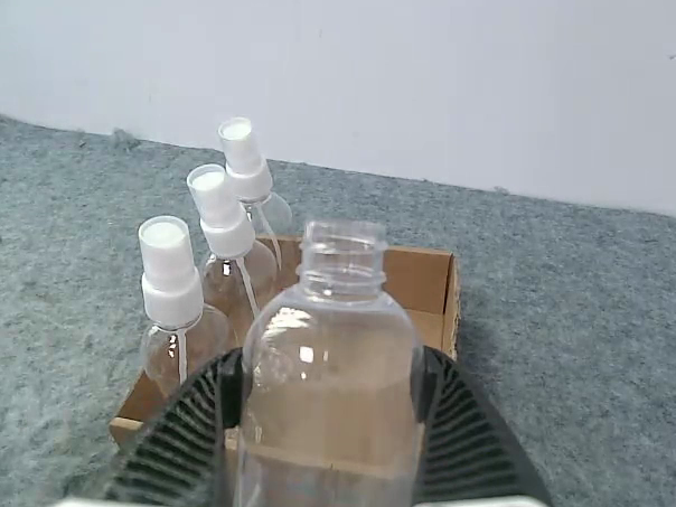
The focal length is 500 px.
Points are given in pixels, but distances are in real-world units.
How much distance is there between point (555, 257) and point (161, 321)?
311 mm

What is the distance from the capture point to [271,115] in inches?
19.98

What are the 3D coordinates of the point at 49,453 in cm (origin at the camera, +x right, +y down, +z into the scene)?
(-16.0, 11.1, 28.4)

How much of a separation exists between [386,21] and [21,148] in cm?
43.2

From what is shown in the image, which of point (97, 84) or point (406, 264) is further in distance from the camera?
point (97, 84)

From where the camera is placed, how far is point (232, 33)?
467 millimetres

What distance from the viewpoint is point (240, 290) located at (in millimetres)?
259

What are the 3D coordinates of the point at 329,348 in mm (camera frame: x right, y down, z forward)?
(-2, 23, 121)

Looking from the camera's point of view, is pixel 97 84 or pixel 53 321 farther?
pixel 97 84

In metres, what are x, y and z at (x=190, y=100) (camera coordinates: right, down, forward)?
(-0.151, -0.158, 0.527)

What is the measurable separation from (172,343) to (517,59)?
34.2cm

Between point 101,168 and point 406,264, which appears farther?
point 101,168

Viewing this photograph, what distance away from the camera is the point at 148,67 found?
52.0cm

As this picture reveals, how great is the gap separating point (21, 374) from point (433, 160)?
0.369 metres

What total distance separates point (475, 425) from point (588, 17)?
375 mm

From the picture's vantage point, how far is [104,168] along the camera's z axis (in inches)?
21.01

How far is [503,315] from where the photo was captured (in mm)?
353

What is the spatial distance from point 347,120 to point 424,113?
0.075 meters

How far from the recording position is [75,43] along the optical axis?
0.531 metres

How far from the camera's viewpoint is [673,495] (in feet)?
0.822

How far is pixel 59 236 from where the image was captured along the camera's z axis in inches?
17.49
